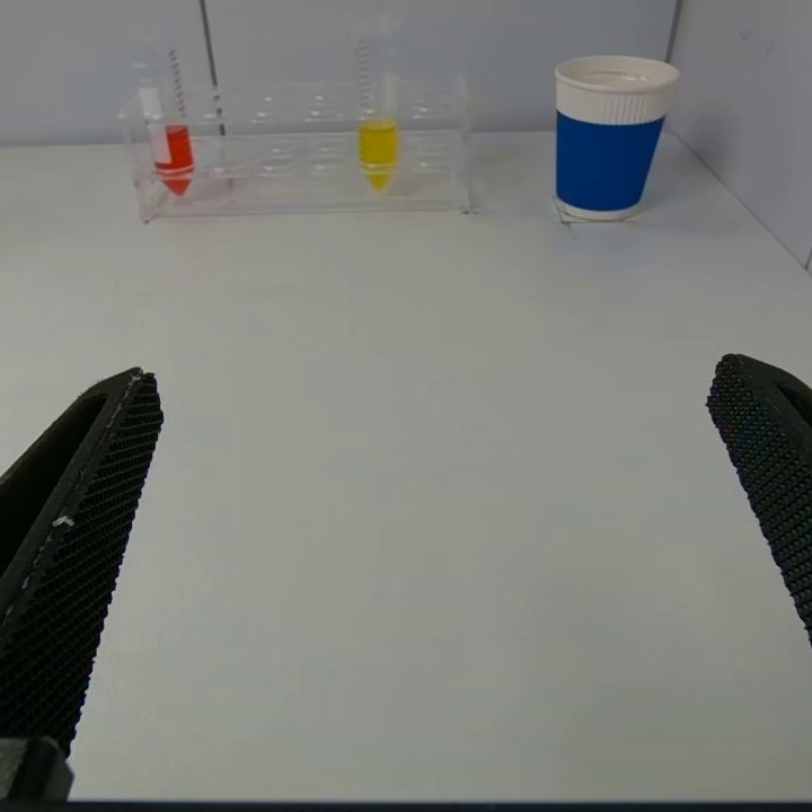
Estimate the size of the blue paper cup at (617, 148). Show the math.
Physical span ≈ 10.8 cm
Edges: (617, 56), (617, 219)
Apparent span = 219 − 56 = 163 px
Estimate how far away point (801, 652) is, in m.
0.238
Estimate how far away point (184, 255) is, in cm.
48.3
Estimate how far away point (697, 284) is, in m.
0.433
